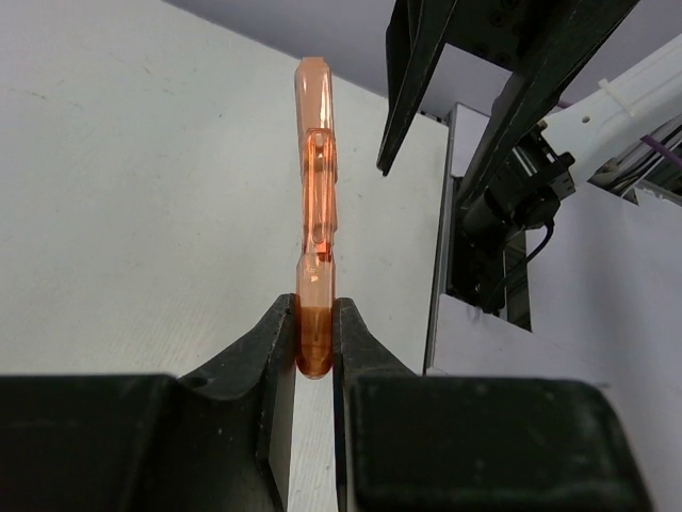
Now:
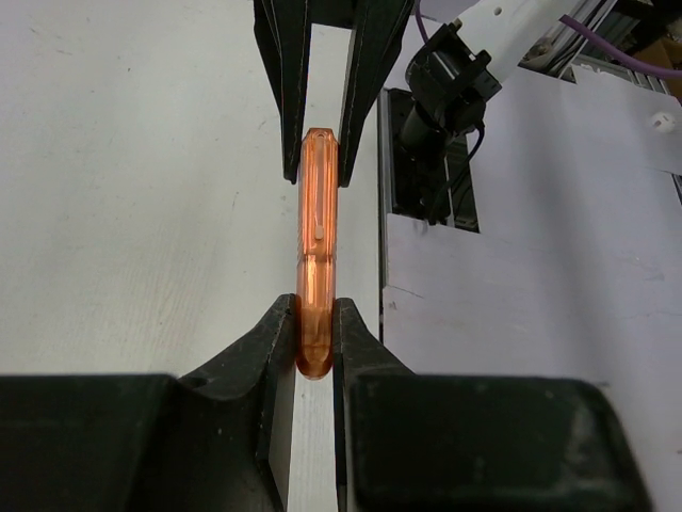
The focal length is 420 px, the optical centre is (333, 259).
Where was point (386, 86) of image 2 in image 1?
[454, 174]
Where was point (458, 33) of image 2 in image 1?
[542, 133]
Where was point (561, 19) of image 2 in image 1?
[642, 138]
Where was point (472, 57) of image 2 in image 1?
[551, 158]
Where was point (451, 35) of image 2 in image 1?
[531, 135]
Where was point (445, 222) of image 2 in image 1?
[498, 314]
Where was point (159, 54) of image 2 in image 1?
[249, 108]
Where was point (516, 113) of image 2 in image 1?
[576, 222]
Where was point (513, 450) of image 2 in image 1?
on the gripper
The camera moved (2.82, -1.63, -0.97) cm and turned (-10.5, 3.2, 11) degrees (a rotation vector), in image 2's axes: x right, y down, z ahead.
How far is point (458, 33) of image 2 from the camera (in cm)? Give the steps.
Same point in image 1: (542, 133)
Lens distortion: small
With the camera's turn undone = (542, 133) rotated by (10.5, -3.2, -11) degrees = (493, 9)
Shift in x = 493 − 458 = 35 px
Pixels from centre = 493 − 333 = 160 px
Depth = (focal length × move right − pixels from centre × move ahead) / shift = (420 × 2.82 − 160 × (-0.97)) / 35 = (1184.4 − (-155.2)) / 35 = 1339.6 / 35 = 38.3 cm
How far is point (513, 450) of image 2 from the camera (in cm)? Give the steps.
Same point in image 1: it moves with the camera, so can't triangulate
Depth ≈ 3.1 cm
